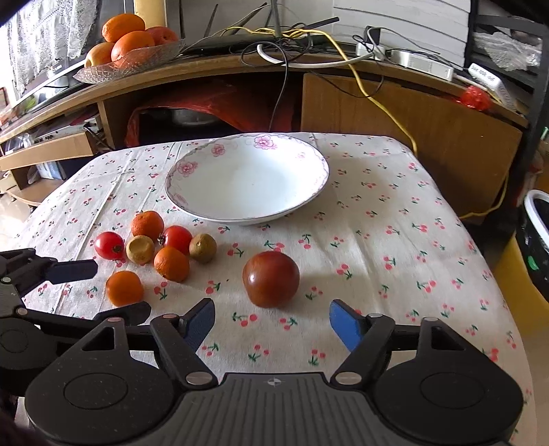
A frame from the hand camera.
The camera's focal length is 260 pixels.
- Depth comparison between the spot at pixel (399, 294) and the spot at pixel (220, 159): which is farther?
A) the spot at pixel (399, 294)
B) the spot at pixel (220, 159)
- B
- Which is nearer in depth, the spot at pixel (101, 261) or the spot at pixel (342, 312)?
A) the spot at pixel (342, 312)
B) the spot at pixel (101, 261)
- A
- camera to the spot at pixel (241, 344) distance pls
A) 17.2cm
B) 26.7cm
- A
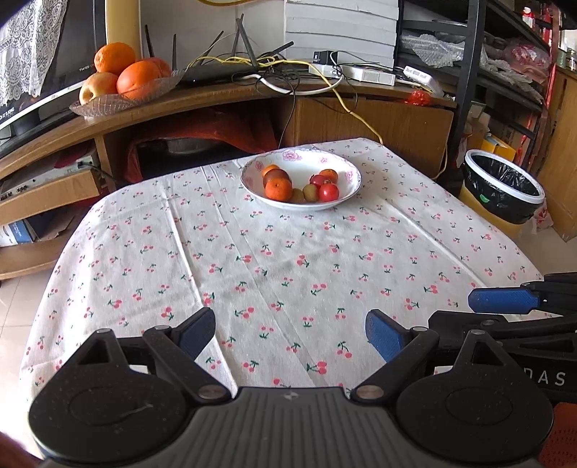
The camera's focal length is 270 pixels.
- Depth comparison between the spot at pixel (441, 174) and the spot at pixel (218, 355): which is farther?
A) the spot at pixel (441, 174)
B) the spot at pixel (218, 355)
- A
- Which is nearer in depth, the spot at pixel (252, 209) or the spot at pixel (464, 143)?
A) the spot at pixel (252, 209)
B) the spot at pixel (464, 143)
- A
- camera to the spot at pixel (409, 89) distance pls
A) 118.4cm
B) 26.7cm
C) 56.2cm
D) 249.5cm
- C
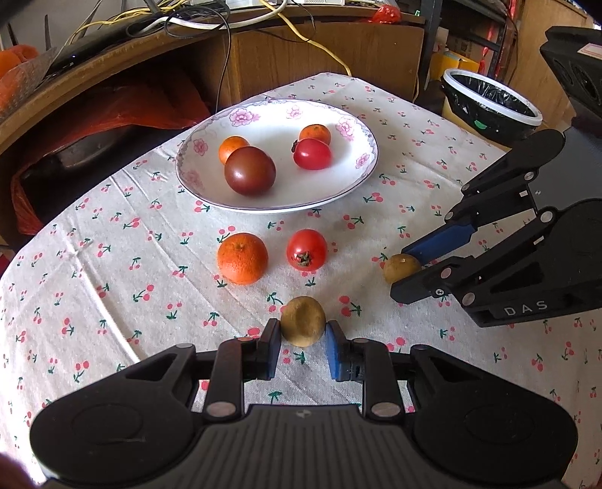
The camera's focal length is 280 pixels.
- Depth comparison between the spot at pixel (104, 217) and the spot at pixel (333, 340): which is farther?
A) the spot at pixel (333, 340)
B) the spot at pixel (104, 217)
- B
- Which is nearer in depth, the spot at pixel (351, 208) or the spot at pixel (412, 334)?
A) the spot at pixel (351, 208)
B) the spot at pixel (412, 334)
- B
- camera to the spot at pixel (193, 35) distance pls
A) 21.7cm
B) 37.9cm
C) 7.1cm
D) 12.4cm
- A
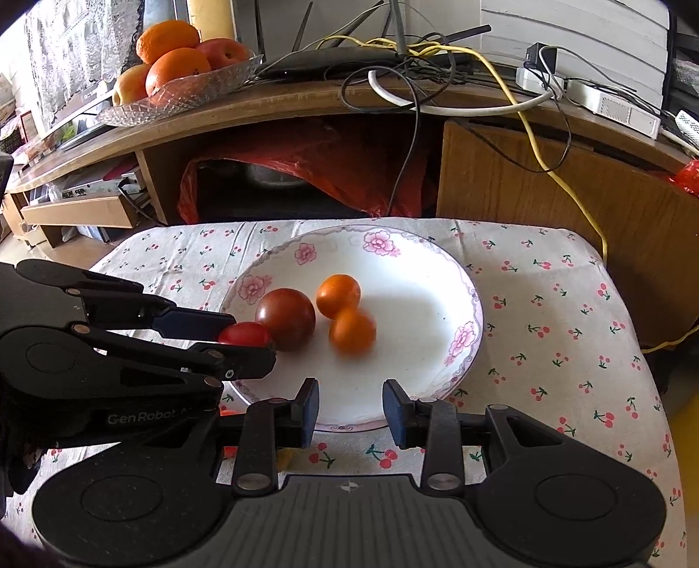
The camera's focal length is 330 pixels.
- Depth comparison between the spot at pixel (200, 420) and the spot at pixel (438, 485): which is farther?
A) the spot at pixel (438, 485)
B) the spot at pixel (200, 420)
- B
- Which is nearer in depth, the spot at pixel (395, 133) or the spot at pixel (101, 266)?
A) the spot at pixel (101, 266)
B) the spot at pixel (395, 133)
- A
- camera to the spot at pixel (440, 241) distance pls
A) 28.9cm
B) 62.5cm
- A
